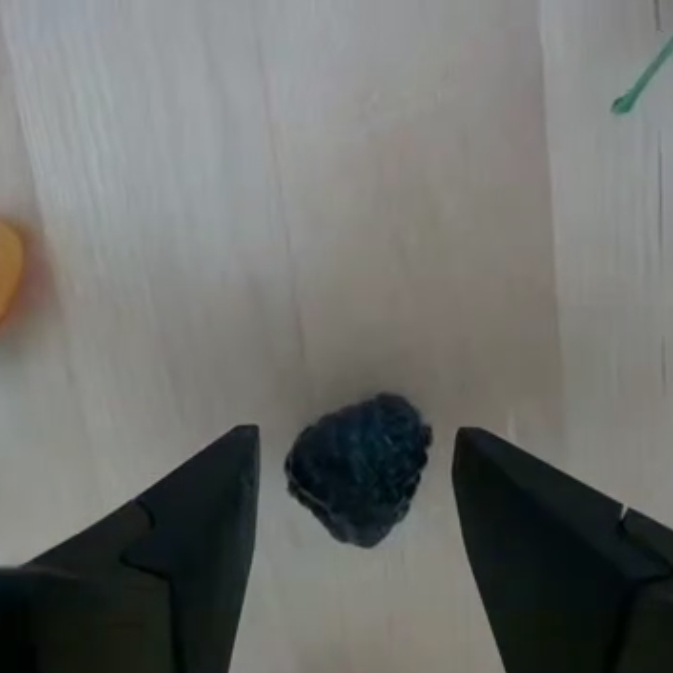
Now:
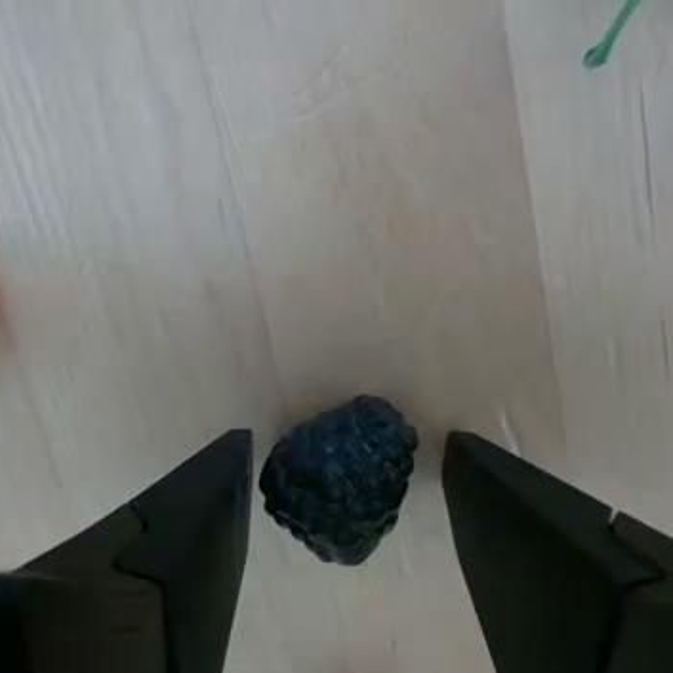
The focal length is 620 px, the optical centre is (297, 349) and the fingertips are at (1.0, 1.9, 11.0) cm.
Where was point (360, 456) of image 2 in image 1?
[382, 446]
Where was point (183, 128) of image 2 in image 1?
[240, 134]
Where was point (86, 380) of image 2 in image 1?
[127, 358]
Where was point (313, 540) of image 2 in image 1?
[333, 519]
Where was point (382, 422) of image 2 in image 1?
[402, 417]
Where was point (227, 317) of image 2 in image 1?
[265, 309]
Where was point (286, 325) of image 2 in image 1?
[318, 321]
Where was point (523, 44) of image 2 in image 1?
[558, 88]
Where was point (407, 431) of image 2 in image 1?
[423, 430]
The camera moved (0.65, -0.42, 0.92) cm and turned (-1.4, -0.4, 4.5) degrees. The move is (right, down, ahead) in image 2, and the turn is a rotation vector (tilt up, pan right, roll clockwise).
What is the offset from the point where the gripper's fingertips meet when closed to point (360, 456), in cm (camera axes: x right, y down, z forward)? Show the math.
Same point in image 1: (382, 446)
Lens distortion: small
Without the rotation = (382, 446) rotated by (1.4, 0.4, -4.5) degrees = (393, 424)
Parallax in x = 393 − 360 = 33 px
Pixels from centre = 393 − 297 = 96 px
Depth = (focal length × move right − pixels from centre × move ahead) ÷ parallax = (620 × 0.65 − 96 × 0.92) ÷ 33 = (403 − 88.32) ÷ 33 = 314.68 ÷ 33 = 9.5 cm
Right of the camera = (x − centre x) × depth ÷ focal length = (360 − 297) × 9.5 ÷ 620 = 1.0 cm
Down from the camera = (y − centre y) × depth ÷ focal length = (456 − 349) × 9.5 ÷ 620 = 1.6 cm
Offset = (right, down, depth) − fingertips = (1.0, 1.6, 9.5) − (1.0, 1.9, 11.0) = (0.0, -0.3, -1.5) cm
If I closed now, would that point be between the fingertips? yes
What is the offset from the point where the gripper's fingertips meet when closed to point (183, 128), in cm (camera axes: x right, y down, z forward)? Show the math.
Same point in image 1: (240, 134)
Lens distortion: small
Without the rotation = (240, 134) rotated by (1.4, 0.4, -4.5) degrees = (226, 122)
Parallax in x = 226 − 183 = 43 px
Pixels from centre = 226 − 297 = -71 px
Depth = (focal length × move right − pixels from centre × move ahead) ÷ parallax = (620 × 0.65 − (-71) × 0.92) ÷ 43 = (403 − (-65.32)) ÷ 43 = 468.32 ÷ 43 = 10.9 cm
Right of the camera = (x − centre x) × depth ÷ focal length = (183 − 297) × 10.9 ÷ 620 = -2.0 cm
Down from the camera = (y − centre y) × depth ÷ focal length = (128 − 349) × 10.9 ÷ 620 = -3.9 cm
Offset = (right, down, depth) − fingertips = (-2.0, -3.9, 10.9) − (1.0, 1.9, 11.0) = (-3.0, -5.8, -0.1) cm
If I closed now, would that point be between the fingertips? no
